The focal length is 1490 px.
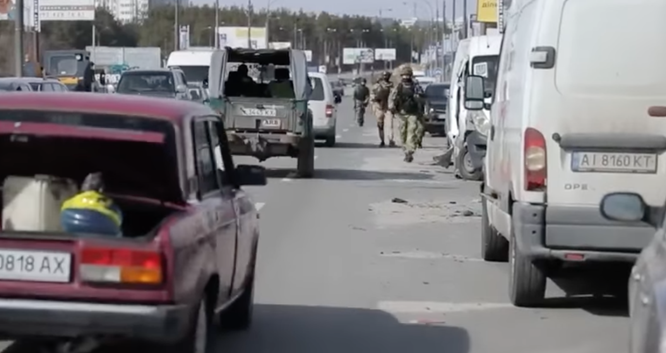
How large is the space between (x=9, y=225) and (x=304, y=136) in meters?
17.3

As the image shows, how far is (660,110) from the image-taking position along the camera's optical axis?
1013 centimetres

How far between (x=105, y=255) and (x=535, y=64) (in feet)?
13.5

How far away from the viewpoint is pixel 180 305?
720 cm

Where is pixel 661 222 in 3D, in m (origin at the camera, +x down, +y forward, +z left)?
(0.20, 6.50, -1.43)

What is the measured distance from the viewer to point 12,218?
26.0ft

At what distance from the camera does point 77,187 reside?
8092mm

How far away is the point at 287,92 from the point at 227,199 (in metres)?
18.8

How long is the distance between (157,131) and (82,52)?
70.6 meters

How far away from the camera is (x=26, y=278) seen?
23.2 ft

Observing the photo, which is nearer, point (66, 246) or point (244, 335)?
point (66, 246)

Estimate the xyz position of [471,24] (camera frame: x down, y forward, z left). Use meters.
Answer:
(-7.17, 70.36, -6.50)

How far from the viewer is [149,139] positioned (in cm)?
740

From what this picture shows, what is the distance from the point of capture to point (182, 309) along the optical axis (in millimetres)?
7200

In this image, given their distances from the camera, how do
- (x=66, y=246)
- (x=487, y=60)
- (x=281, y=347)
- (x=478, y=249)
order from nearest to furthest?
(x=66, y=246) < (x=281, y=347) < (x=478, y=249) < (x=487, y=60)

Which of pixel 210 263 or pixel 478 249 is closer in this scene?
pixel 210 263

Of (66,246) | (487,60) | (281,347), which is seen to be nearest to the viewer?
(66,246)

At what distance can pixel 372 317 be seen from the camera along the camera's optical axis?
10.7m

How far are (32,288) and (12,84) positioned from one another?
17.8 m

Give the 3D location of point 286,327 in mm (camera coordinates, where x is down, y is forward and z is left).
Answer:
(1031, 10182, 315)

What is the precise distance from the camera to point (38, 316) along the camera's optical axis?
23.0 feet

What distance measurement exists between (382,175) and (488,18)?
31.1 meters

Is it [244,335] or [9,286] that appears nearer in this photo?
[9,286]
